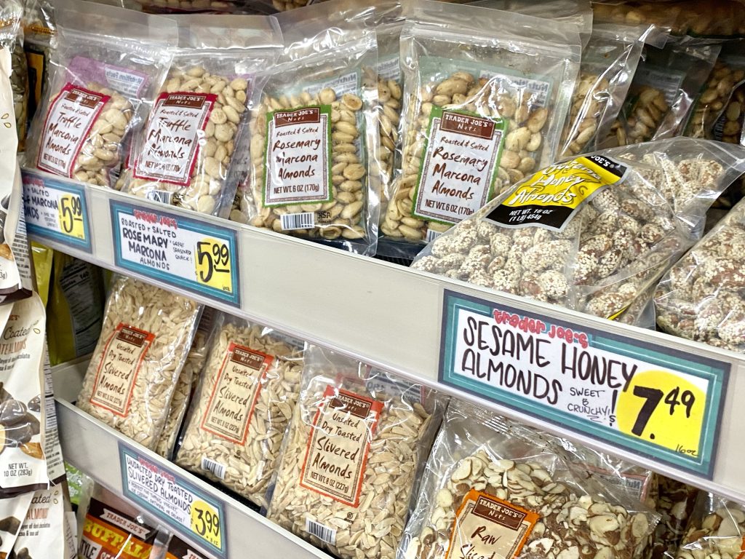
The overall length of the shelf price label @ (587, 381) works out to 17.0 cm.
